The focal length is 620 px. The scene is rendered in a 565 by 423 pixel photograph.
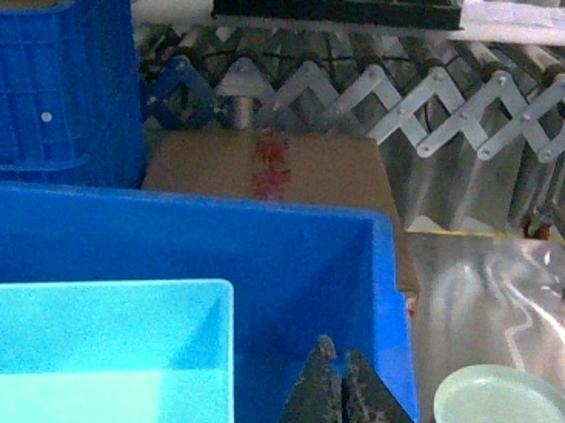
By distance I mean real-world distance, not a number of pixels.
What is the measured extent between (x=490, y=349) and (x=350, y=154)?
37.8 centimetres

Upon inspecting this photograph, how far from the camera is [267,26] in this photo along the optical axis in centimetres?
116.2

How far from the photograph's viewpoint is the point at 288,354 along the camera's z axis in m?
0.604

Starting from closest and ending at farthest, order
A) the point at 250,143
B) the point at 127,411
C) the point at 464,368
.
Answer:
the point at 127,411
the point at 464,368
the point at 250,143

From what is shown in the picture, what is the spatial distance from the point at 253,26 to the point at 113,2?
0.409 meters

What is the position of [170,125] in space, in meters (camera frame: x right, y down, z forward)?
(-0.204, -0.156, 1.121)

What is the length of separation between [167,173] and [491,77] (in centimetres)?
58.3

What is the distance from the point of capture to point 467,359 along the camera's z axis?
0.892 meters

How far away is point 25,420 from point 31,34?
0.360 m

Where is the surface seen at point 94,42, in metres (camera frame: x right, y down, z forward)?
(-0.216, -0.195, 0.711)

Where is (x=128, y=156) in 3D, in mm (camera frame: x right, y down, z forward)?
(-224, -81, 898)

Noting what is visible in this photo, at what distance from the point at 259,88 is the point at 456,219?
3.187 ft

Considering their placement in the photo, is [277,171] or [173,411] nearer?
[173,411]

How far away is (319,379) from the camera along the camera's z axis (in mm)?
88

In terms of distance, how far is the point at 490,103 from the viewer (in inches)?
43.09

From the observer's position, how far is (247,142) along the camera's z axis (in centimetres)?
105.4

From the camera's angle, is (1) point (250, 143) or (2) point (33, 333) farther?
(1) point (250, 143)

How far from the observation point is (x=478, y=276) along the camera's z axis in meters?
1.048

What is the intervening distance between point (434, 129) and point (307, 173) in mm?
310

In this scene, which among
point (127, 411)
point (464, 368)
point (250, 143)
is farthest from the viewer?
point (250, 143)

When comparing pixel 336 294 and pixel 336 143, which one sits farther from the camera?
pixel 336 143

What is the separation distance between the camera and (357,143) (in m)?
1.067

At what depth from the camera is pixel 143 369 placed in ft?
1.881
